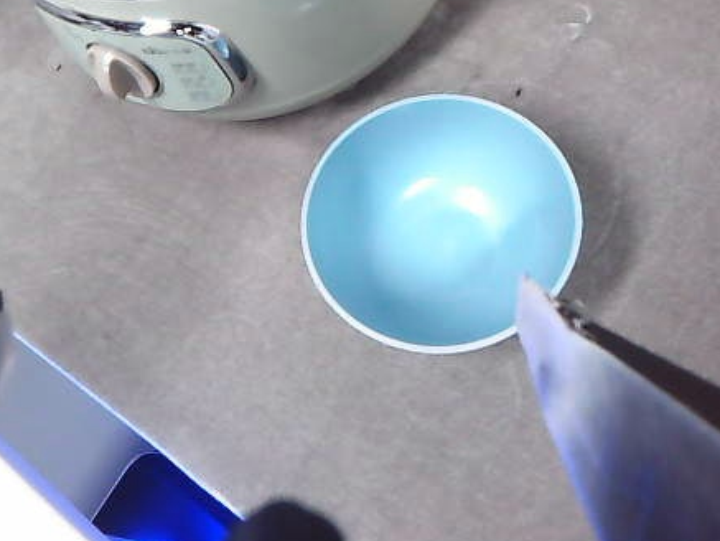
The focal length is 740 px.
Depth reading at the blue plate at (444, 198)? Measure in cm. A rough figure will do. -> 38
is it lined up with the blue plate at (444, 198) within 5 centimetres or not
Reply YES or NO. -> NO.
